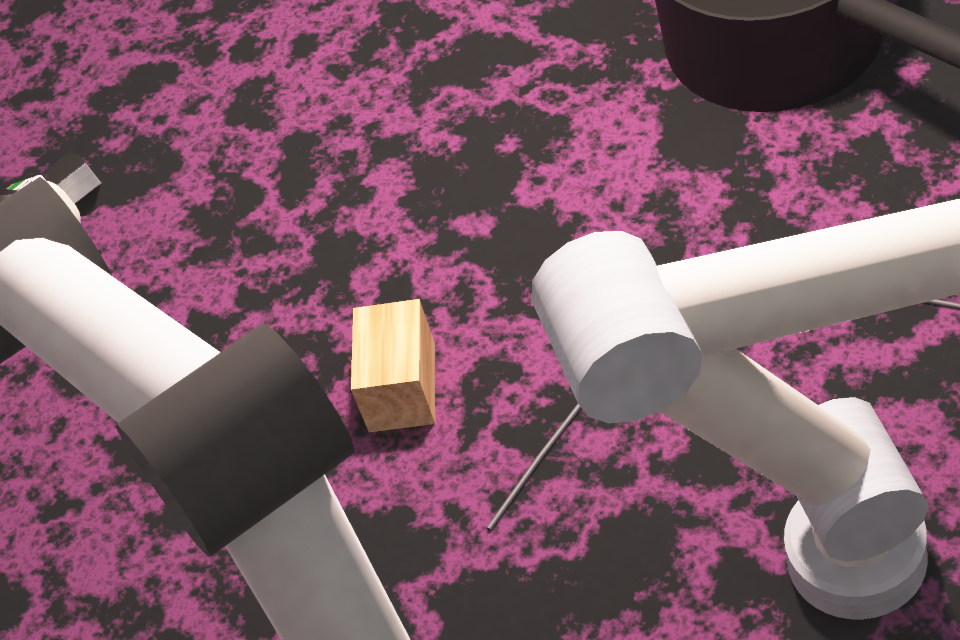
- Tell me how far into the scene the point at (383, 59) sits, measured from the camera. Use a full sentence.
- The z-distance from the camera to the point at (383, 59) is 1.55 metres.
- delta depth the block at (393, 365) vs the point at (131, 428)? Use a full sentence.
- Measured from the camera, the block at (393, 365) sits behind the point at (131, 428) by 0.53 metres.
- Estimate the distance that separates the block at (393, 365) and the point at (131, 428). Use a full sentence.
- The segment joining the block at (393, 365) and the point at (131, 428) has a length of 0.54 metres.
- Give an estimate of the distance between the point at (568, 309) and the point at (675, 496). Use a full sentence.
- Taking depth into account, the point at (568, 309) and the point at (675, 496) are 0.34 metres apart.
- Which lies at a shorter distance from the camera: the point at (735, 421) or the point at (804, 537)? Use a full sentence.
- In the depth comparison of the point at (735, 421) and the point at (804, 537), the closer one is the point at (735, 421).
